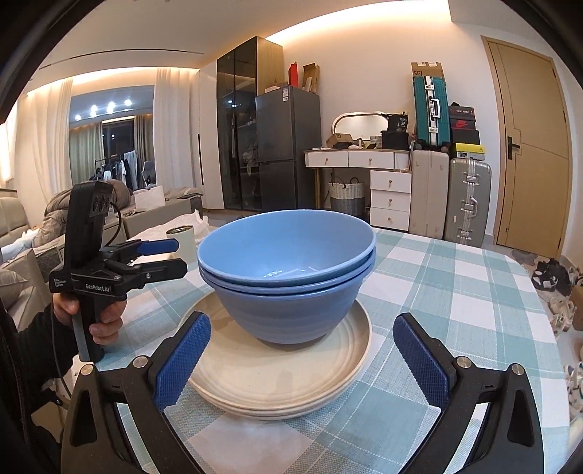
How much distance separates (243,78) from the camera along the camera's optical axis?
7.551ft

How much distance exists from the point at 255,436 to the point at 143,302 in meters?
0.325

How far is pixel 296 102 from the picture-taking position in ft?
6.650

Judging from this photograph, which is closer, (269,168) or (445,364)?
(445,364)

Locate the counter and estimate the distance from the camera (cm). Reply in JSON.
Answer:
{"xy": [456, 292], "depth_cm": 32.7}

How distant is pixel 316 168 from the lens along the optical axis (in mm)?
2270

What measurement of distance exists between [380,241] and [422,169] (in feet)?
4.771

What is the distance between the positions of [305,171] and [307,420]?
242.7 centimetres

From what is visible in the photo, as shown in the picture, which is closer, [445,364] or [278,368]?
[445,364]

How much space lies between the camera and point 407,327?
0.300ft

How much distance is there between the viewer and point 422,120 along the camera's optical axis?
145.6 cm

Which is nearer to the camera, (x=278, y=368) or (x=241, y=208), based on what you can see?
(x=278, y=368)

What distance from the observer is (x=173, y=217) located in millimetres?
1277

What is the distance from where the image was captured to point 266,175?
252.2cm

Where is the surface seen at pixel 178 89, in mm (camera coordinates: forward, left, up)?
(2637, 2134, 2816)

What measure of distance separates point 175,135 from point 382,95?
10.546 feet

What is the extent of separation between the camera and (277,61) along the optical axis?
222.6 centimetres

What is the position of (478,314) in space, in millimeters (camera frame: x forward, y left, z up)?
(262, -280, -99)
